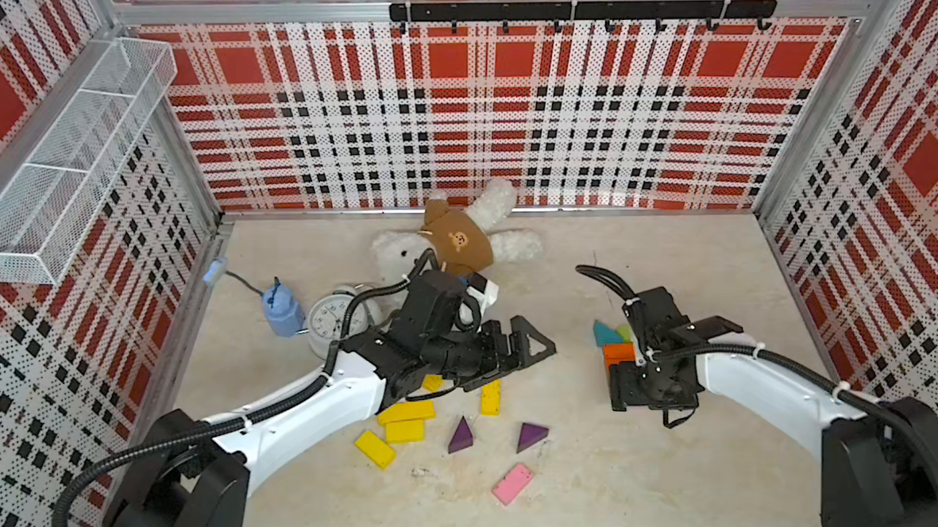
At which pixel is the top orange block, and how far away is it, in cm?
(611, 351), 101.4 cm
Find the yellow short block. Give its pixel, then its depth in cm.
(398, 432), 91.5 cm
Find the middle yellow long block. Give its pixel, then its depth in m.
(408, 409), 0.948 m
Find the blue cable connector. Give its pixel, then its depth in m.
(281, 308), 0.986 m
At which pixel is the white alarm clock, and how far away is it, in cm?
(326, 317), 102.7 cm
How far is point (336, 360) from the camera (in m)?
0.581
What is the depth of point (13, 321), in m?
0.728
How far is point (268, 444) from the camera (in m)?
0.479
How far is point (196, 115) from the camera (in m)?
1.082
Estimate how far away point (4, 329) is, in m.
0.715
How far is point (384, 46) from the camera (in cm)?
98.8
